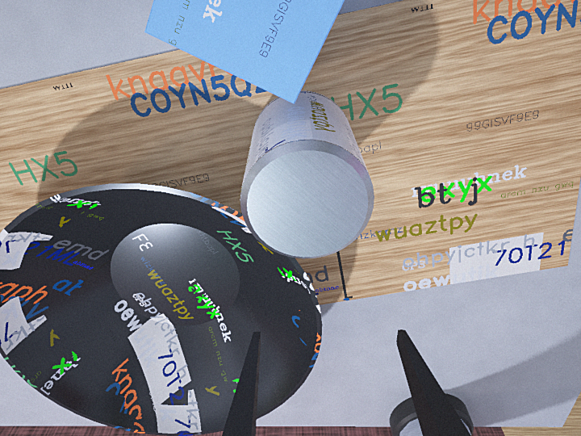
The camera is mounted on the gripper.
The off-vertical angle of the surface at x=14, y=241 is 33°.
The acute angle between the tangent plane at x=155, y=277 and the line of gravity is 90°.
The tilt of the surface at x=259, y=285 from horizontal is 41°.
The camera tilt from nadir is 30°.
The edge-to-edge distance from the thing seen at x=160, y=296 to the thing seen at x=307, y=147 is 0.8 cm.
